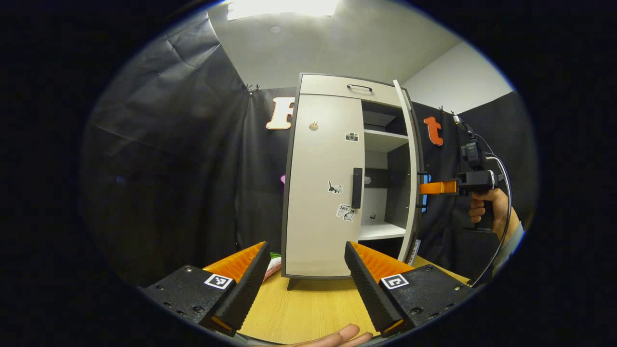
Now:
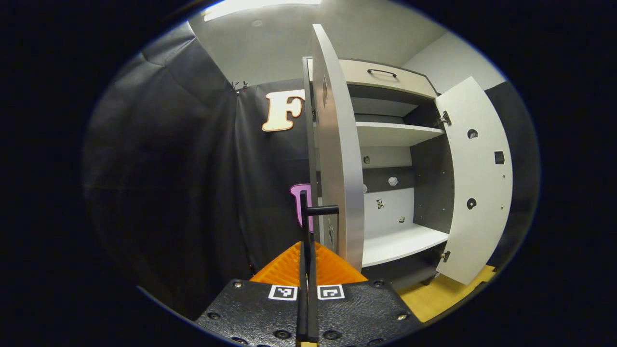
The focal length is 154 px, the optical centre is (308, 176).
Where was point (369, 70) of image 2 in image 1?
[348, 85]
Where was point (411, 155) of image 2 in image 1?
[388, 160]
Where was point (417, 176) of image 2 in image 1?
[390, 178]
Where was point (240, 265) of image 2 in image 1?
[227, 241]
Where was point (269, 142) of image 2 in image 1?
[270, 137]
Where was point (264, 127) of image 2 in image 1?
[267, 125]
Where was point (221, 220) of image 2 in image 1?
[220, 195]
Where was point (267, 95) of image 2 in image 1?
[274, 99]
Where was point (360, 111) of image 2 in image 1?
hidden
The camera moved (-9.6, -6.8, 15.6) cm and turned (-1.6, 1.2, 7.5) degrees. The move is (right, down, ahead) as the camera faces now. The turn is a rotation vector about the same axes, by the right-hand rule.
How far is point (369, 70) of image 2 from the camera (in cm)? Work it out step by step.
Match in image 1: (348, 85)
Lens distortion: too large to triangulate
Depth by eye: about 36.3 cm
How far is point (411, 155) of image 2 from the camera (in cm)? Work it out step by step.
Match in image 1: (388, 160)
Lens distortion: too large to triangulate
Depth by eye: about 64.2 cm
